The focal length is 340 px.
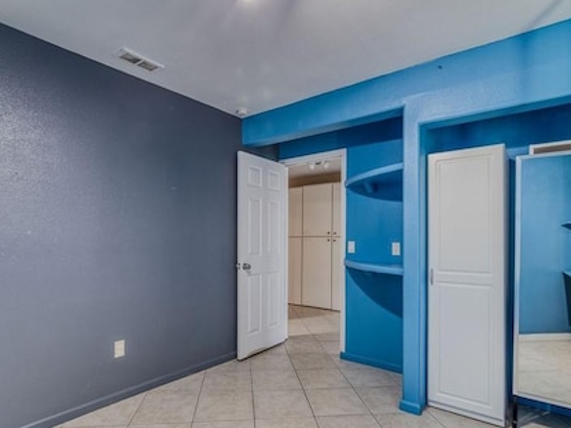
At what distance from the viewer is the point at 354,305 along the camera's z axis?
131 inches

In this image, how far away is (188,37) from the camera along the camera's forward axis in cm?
210

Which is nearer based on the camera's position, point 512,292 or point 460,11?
point 460,11

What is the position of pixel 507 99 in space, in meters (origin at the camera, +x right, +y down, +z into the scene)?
(1.30, -0.66, 2.12)

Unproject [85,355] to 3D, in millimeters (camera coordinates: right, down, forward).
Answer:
(-1364, 972, 2202)

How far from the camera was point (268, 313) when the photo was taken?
3615 mm

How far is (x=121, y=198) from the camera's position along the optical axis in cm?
249

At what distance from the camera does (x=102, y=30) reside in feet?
6.66

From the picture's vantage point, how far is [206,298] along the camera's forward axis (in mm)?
3074

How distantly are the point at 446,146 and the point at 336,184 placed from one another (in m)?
2.89

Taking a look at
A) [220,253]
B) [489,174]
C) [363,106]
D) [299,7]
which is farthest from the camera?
[220,253]

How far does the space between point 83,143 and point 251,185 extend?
1588 mm

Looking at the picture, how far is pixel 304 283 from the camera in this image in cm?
581

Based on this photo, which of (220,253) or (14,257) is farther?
(220,253)

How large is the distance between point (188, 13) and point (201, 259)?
191 cm

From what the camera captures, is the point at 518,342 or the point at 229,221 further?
the point at 229,221

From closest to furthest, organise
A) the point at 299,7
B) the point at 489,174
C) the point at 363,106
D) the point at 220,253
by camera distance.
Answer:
the point at 299,7 < the point at 489,174 < the point at 363,106 < the point at 220,253

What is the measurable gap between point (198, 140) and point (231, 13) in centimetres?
136

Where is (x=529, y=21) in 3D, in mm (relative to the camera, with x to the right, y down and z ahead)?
(1312, -1033, 1993)

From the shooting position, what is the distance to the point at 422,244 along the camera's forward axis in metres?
2.40

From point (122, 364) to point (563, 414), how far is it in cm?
306

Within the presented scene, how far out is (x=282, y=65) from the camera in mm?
2436

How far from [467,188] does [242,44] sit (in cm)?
171
